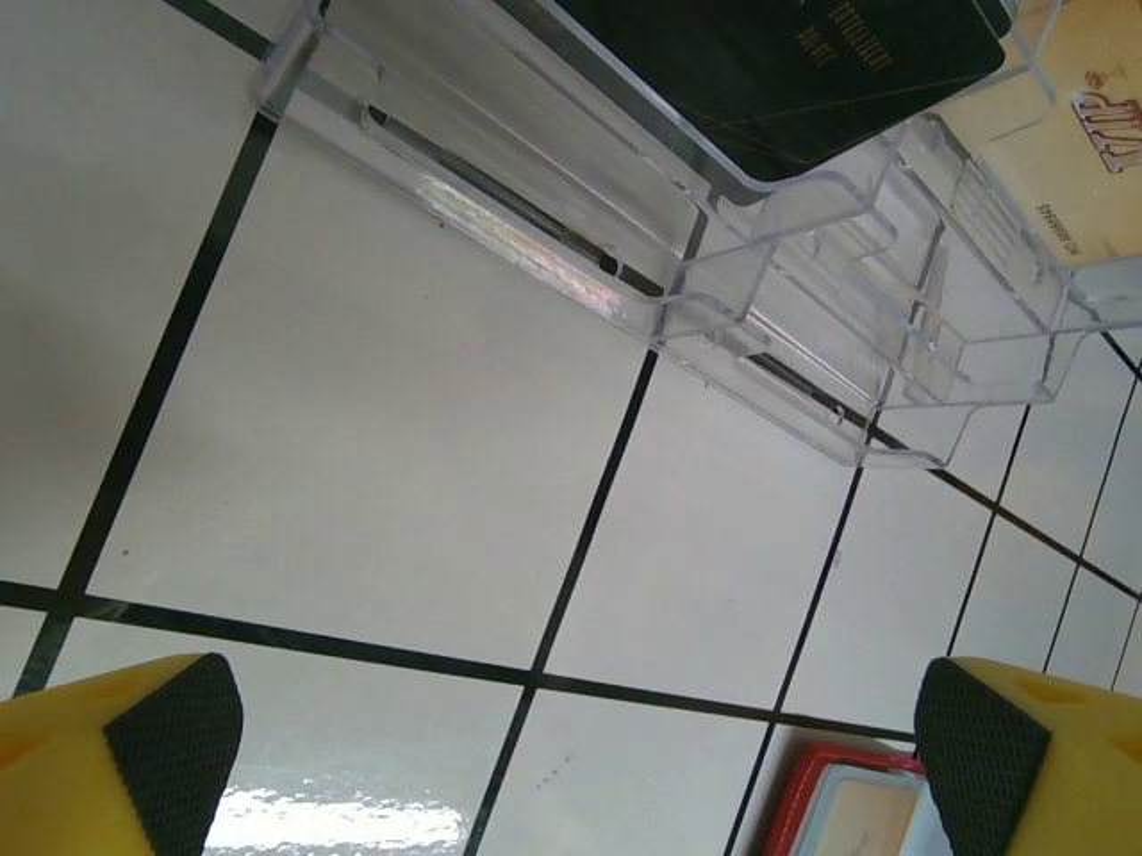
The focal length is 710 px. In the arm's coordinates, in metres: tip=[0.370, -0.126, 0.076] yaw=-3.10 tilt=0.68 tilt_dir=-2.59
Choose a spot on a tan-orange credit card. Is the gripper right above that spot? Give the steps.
Tan-orange credit card: pixel (1067, 168)
Where the gripper would land: (391, 556)
Gap right in the image ≈ 0.136 m
Gap up in the image ≈ 0.083 m
Image right, in the arm's axes = (cos(yaw), sin(yaw)) = (cos(-3.10), sin(-3.10)) = (-0.999, -0.042)
Image up, in the arm's axes = (-sin(yaw), cos(yaw)) = (0.042, -0.999)
Move = gap right · image right + gap up · image up = 0.136 · (-0.999, -0.042) + 0.083 · (0.042, -0.999) = (-0.132, -0.089) m
New position = tip + move = (0.370, -0.126) + (-0.132, -0.089) = (0.238, -0.215) m
Distance to move = √((-0.132)² + (-0.089)²) = 0.159 m
Lined up (within 0.02 m)? 0.159 ≥ 0.02, so no
